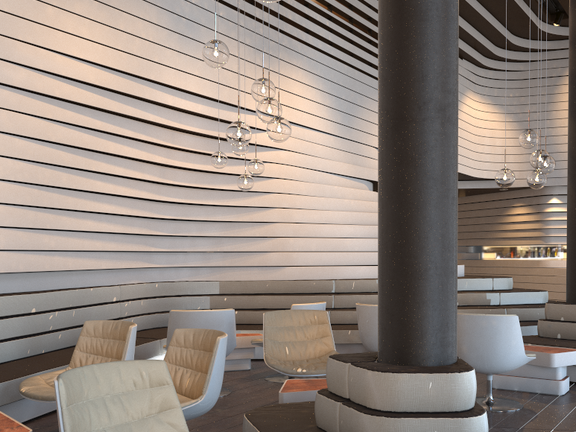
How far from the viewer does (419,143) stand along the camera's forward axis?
9.75ft

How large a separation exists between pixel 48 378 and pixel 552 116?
501 inches

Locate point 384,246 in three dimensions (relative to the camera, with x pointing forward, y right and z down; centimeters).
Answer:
(305, 45, 14)

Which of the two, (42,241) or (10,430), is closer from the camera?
(10,430)

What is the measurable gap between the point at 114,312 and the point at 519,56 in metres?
11.1

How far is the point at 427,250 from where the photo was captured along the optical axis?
2.94 metres

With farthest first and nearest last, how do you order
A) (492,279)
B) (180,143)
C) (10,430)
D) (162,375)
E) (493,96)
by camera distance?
(493,96)
(492,279)
(180,143)
(10,430)
(162,375)

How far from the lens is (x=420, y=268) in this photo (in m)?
2.94

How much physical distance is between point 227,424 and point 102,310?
2.44 metres

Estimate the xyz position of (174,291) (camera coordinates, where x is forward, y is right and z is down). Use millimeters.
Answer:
(7761, -1337, 897)

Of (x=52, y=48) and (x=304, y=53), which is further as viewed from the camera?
(x=304, y=53)

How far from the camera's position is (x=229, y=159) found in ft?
25.3

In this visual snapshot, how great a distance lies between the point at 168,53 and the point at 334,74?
3.24 m

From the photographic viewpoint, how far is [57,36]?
18.3 feet

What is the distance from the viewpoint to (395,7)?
3060 millimetres

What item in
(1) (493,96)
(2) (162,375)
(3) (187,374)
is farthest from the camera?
(1) (493,96)

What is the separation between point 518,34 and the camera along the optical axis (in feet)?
45.5

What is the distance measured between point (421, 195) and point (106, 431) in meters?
1.69

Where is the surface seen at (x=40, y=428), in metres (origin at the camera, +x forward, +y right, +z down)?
(4.57, -1.75, 1.50)

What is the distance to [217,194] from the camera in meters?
7.74

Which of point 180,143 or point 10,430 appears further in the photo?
point 180,143

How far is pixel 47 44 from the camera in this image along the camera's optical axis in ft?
18.0

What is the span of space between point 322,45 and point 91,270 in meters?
4.48
